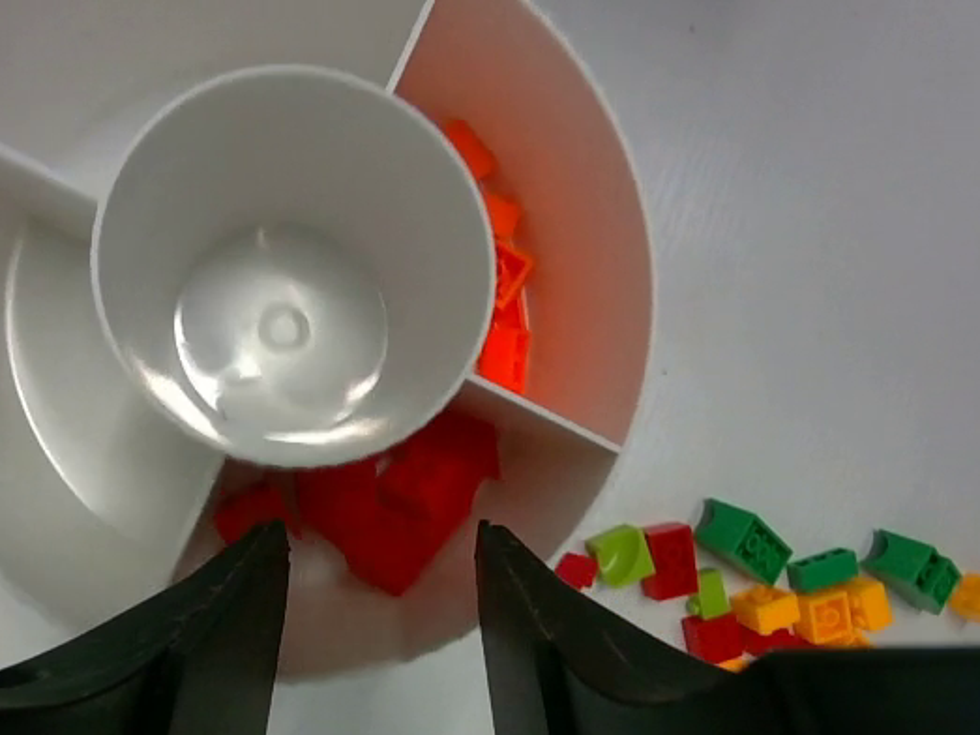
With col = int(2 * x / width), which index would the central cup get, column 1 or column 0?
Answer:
column 0
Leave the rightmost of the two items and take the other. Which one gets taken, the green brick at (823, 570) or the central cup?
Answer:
the central cup
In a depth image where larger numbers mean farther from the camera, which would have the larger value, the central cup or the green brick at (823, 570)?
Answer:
the green brick
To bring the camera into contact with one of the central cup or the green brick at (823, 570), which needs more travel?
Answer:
the green brick
